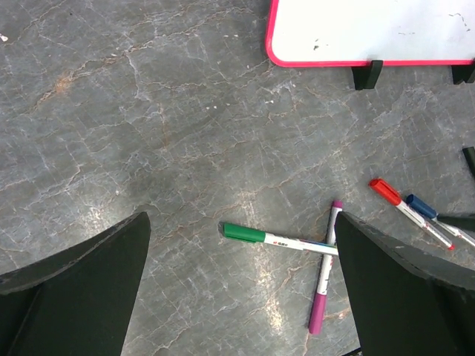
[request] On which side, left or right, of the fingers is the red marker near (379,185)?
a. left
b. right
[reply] b.
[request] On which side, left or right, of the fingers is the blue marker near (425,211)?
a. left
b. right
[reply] b.
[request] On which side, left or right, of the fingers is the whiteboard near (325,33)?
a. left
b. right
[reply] b.
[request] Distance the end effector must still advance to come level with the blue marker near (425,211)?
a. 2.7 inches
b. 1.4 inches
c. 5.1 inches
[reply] c.
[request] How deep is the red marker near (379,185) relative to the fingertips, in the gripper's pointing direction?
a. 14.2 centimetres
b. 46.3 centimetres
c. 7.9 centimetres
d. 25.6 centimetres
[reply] a.
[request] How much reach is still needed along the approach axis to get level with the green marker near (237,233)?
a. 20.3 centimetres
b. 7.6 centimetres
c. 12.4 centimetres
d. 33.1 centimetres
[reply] b.
